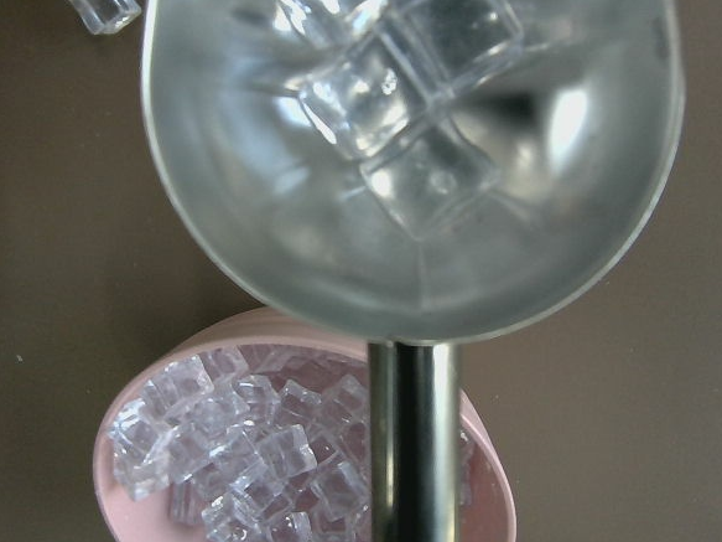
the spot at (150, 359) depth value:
360 millimeters.
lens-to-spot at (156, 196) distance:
312 millimeters.
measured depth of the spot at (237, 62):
124 millimeters.
